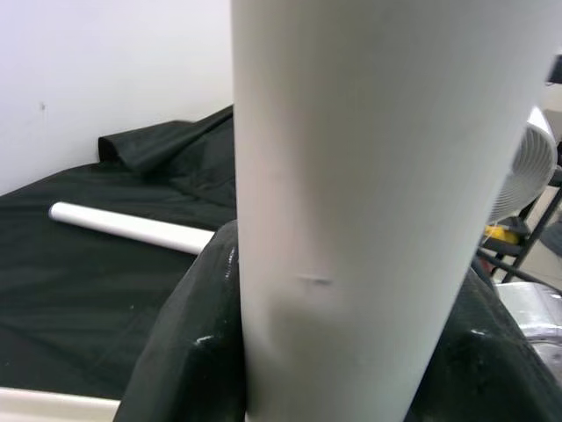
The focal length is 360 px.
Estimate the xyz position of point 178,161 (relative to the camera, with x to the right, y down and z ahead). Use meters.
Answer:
(-0.176, -0.080, 0.587)

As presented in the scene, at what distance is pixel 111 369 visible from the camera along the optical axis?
0.318 m

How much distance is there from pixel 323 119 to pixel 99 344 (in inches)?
14.52

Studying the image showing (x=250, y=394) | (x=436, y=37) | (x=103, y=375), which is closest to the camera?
(x=436, y=37)

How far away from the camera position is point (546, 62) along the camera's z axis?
47mm

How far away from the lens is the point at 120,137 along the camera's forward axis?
21.88 inches

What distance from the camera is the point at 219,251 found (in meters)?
0.071

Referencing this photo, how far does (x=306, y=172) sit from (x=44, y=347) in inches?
14.89

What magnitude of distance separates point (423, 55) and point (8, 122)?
0.532 metres

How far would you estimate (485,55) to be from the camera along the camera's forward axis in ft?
0.150

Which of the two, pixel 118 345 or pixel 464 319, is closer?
pixel 464 319

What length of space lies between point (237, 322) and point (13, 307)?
16.01 inches

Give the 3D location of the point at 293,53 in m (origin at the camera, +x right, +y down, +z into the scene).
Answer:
(0.001, -0.021, 0.048)

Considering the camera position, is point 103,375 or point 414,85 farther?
point 103,375

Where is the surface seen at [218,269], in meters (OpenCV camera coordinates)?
(-0.013, 0.011, 0.066)

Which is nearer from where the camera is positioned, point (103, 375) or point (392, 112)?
point (392, 112)

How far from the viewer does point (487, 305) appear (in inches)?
2.48

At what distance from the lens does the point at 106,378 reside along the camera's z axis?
1.019ft

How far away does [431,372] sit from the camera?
0.061 metres

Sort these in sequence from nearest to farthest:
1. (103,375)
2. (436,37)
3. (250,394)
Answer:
(436,37) → (250,394) → (103,375)

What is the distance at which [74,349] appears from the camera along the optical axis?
32.9 centimetres
